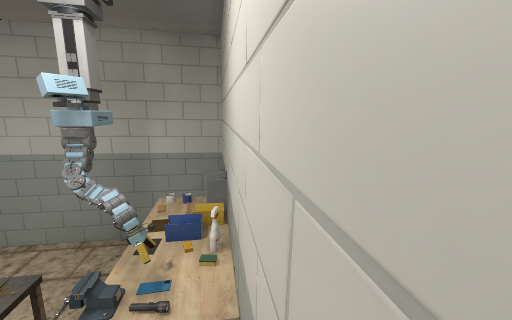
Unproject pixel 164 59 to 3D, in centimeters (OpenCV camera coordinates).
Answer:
(-113.4, -124.5, 289.8)

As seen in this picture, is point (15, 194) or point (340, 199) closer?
point (340, 199)

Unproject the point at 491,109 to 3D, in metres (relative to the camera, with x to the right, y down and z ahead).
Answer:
(0.079, -0.017, 0.079)

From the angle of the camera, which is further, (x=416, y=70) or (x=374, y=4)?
(x=374, y=4)

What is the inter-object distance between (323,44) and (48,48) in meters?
3.665

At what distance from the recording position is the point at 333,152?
18.4cm

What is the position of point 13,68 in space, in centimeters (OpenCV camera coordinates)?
(-275.4, -103.9, 265.6)

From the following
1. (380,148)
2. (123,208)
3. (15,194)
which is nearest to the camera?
(380,148)

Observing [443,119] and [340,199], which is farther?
[340,199]

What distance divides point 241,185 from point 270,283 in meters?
0.471

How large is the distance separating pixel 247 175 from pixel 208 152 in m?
2.607

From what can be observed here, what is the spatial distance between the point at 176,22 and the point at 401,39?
117.29 inches

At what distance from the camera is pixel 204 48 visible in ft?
9.682

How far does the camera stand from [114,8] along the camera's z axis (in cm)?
222.8

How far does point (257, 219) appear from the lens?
1.746 feet

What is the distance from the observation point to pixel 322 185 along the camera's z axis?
0.671ft

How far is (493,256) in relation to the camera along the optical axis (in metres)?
0.079

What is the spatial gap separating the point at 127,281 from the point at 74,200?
253.1 centimetres

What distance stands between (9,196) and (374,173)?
420.3 cm

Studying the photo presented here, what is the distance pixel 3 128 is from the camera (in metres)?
2.754

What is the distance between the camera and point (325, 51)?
0.195m

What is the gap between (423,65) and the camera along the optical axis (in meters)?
0.104

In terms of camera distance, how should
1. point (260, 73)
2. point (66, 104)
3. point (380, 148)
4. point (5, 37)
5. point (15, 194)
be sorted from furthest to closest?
point (15, 194)
point (5, 37)
point (66, 104)
point (260, 73)
point (380, 148)
